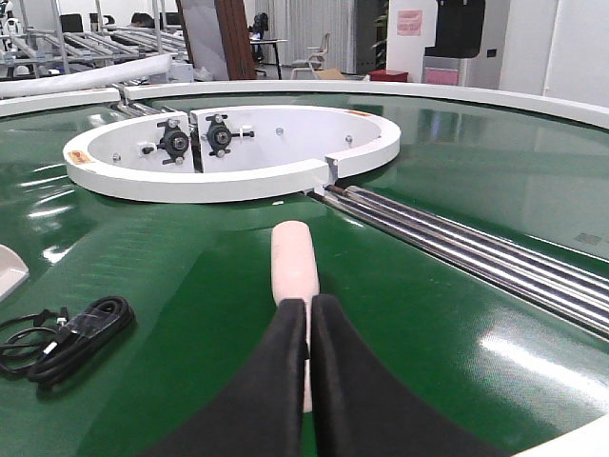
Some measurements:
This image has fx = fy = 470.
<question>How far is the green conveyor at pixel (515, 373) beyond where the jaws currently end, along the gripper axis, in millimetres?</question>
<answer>roughly 184 millimetres</answer>
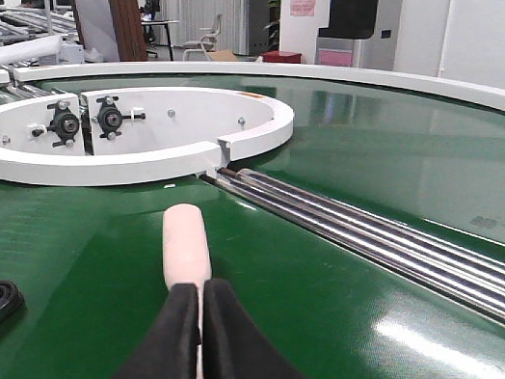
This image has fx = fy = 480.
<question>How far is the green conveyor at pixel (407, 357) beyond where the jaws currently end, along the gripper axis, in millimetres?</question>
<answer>roughly 186 millimetres</answer>
